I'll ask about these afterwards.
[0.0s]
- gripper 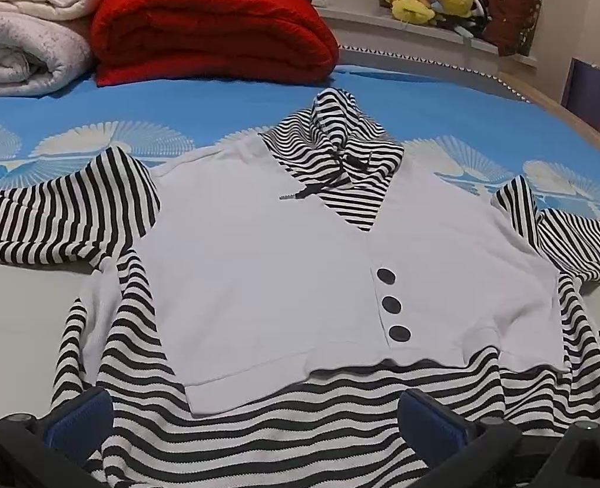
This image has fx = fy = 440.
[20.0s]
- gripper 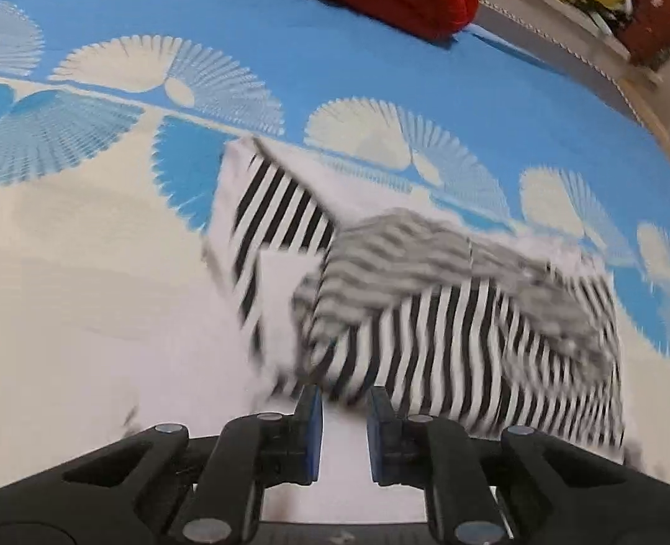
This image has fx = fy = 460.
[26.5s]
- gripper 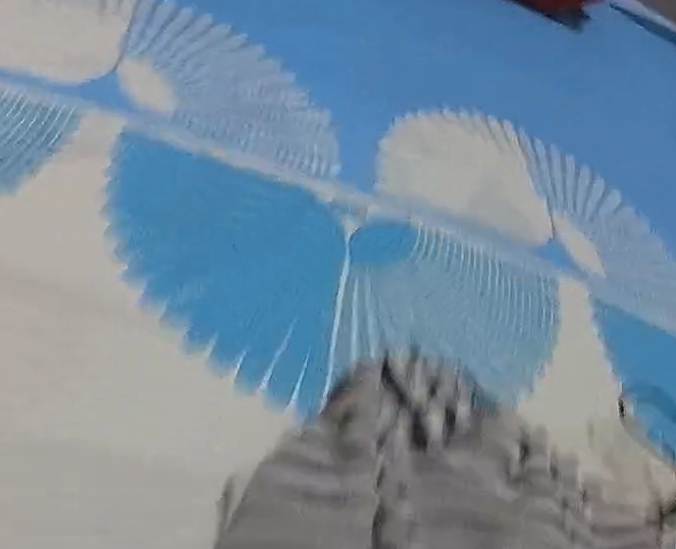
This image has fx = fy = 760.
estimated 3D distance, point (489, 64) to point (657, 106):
0.246 metres
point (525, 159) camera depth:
0.556 metres
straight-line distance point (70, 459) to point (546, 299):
0.299 metres
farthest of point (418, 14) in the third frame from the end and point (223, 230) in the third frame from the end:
point (418, 14) in the third frame from the end
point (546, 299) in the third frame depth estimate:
0.453 metres
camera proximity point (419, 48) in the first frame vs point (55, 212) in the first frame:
point (55, 212) in the first frame
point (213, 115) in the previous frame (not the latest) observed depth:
0.455 metres
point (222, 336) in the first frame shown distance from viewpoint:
0.354 metres
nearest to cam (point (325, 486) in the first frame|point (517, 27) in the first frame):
point (325, 486) in the first frame
